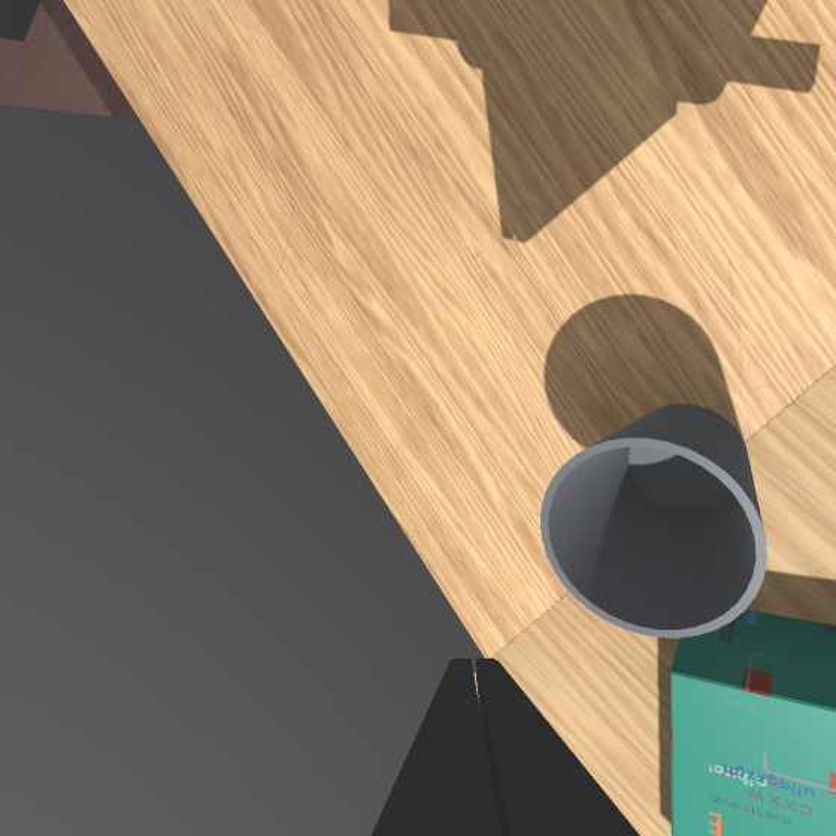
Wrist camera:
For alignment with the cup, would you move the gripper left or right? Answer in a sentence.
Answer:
Horizontally, the cup is offset from the gripper to the right.
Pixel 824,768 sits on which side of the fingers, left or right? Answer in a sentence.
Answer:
Measured against the claw, pixel 824,768 lies right.
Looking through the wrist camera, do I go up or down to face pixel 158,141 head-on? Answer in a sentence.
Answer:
Judging by the wrist camera, the tool tip reaches alignment with pixel 158,141 by moving up.
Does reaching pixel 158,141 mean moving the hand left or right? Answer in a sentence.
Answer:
The lateral correction needed for pixel 158,141 is to the left.
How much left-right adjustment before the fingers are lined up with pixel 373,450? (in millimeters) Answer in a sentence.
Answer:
The left/right gap between the gripper fingers and pixel 373,450 measures 38 mm to the left.
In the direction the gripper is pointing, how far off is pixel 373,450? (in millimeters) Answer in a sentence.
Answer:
The fingertips would come level with pixel 373,450 after a forward move of 229 mm.
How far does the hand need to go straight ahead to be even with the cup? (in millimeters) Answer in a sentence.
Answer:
Depth-wise, along the approach, the cup lies in front of the fingers by 136 mm.
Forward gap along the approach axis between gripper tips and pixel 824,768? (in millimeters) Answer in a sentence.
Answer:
Looking down the gripper's axis, the fingertips are behind pixel 824,768 by 81 mm.
